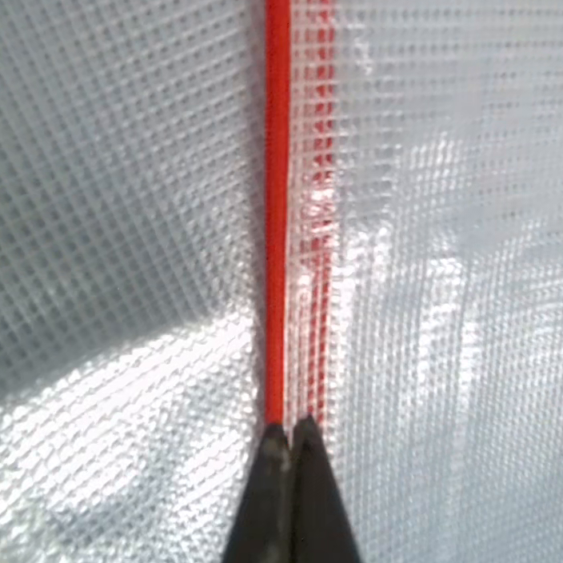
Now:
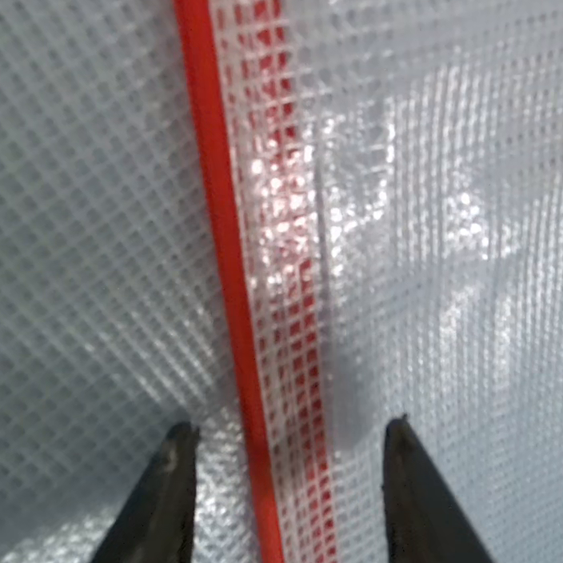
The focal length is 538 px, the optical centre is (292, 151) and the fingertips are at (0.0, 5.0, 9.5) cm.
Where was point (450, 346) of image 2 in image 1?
[427, 353]
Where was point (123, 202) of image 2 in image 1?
[205, 195]
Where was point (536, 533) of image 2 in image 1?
[486, 542]
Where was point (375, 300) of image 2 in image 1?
[371, 303]
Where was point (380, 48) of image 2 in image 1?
[394, 109]
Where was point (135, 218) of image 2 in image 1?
[211, 209]
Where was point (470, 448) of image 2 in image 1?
[436, 447]
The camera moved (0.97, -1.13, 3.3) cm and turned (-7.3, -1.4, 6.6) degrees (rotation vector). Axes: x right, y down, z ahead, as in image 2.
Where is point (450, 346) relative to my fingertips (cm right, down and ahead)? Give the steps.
Match in image 1: (427, 353)
Lens distortion: small
Without the rotation = (427, 353) rotated by (7.3, 1.4, -6.6) degrees = (454, 262)
Shift in y = 262 - 346 = -84 px
Pixels from centre = 262 - 151 = 111 px
Depth = (focal length · move down - pixels from centre · move ahead) / shift = (538 · (-1.13) - 111 · 3.3) / (-84) = (-607.94 - 366.3) / (-84) = -974.24 / (-84) = 11.6 cm
Right of the camera ≈ 3.4 cm
Down from the camera ≈ 4.0 cm
From the fingertips = (right, down, depth) - fingertips = (3.4, 4.0, 11.6) - (0.0, 5.0, 9.5) = (3.4, -1.0, 2.1) cm
Would the fingertips close on that exact spot? no
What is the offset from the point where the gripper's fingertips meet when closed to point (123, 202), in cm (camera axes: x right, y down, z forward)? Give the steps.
Match in image 1: (205, 195)
Lens distortion: small
Without the rotation = (205, 195) rotated by (7.3, 1.4, -6.6) degrees = (220, 135)
Shift in x = 220 - 123 = 97 px
Pixels from centre = 220 - 292 = -72 px
Depth = (focal length · move right - pixels from centre · move ahead) / shift = (538 · 0.97 - (-72) · 3.3) / 97 = (521.86 - (-237.6)) / 97 = 759.46 / 97 = 7.8 cm
Right of the camera = (x - centre x) · depth / focal length = (123 - 292) · 7.8 / 538 = -2.5 cm
Down from the camera = (y - centre y) · depth / focal length = (202 - 151) · 7.8 / 538 = 0.7 cm
From the fingertips = (right, down, depth) - fingertips = (-2.5, 0.7, 7.8) - (0.0, 5.0, 9.5) = (-2.5, -4.3, -1.7) cm
Would the fingertips close on that exact spot? no
